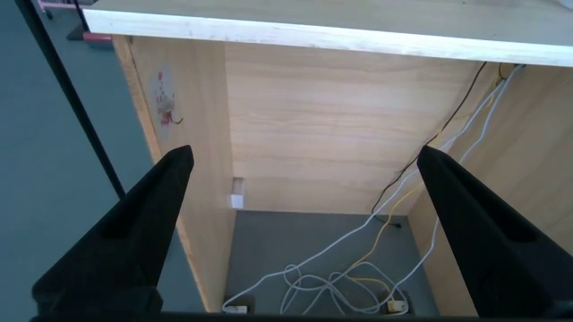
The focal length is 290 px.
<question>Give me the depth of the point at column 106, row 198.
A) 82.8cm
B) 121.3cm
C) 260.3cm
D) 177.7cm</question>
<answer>B</answer>
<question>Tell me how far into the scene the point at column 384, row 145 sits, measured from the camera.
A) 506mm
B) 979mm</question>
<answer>B</answer>
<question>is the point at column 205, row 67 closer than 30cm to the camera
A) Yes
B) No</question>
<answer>B</answer>
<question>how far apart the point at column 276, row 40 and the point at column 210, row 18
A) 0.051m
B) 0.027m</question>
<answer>A</answer>
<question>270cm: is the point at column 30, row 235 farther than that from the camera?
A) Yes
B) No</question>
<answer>B</answer>
